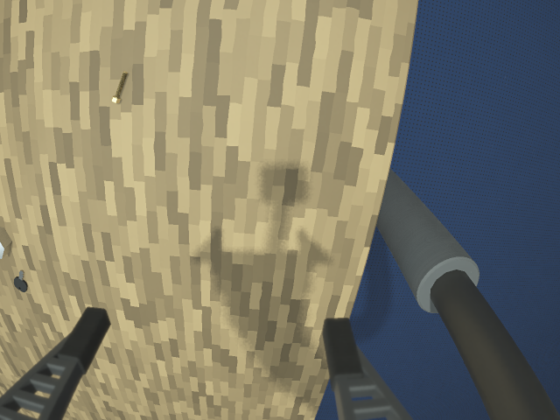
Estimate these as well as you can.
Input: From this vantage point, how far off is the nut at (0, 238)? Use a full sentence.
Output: In camera coordinates, the nut at (0, 238) has a depth of 34.7 cm.
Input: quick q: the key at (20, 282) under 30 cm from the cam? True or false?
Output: false
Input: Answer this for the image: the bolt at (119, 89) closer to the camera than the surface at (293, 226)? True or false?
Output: true
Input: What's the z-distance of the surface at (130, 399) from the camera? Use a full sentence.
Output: The distance from the camera to the surface at (130, 399) is 51.2 cm.
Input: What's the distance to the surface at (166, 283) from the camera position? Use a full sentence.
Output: The estimated depth of the surface at (166, 283) from the camera is 39.6 cm.
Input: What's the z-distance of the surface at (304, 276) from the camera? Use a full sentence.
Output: Seen from the camera, the surface at (304, 276) lies at a depth of 39.5 cm.
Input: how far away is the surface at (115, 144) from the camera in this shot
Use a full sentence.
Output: Measured from the camera, the surface at (115, 144) is 32.1 cm away.
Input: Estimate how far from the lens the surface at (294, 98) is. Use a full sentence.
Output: Seen from the camera, the surface at (294, 98) lies at a depth of 30.8 cm.
